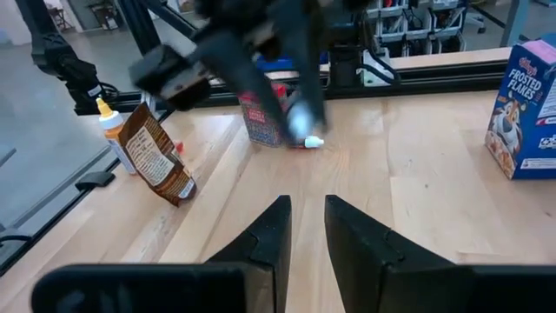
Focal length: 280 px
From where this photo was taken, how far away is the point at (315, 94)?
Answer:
15.5 centimetres
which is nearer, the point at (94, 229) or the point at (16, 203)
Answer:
The point at (94, 229)
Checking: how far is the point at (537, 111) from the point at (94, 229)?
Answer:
48.8 centimetres
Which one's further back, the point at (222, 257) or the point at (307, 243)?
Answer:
The point at (307, 243)
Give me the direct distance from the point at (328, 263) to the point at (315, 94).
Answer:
16.7 centimetres
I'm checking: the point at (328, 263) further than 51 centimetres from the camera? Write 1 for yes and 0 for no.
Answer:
0
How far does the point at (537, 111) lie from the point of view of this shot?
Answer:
24.6 centimetres
